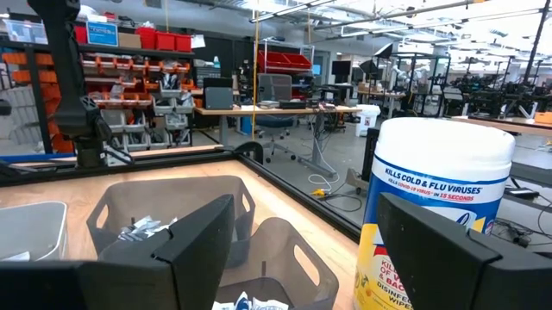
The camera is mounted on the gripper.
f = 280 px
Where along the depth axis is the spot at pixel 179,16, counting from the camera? approximately 4.34 metres
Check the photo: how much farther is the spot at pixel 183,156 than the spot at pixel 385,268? approximately 0.51 metres
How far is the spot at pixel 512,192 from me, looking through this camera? approximately 1.77 metres
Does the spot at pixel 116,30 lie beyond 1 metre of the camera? yes
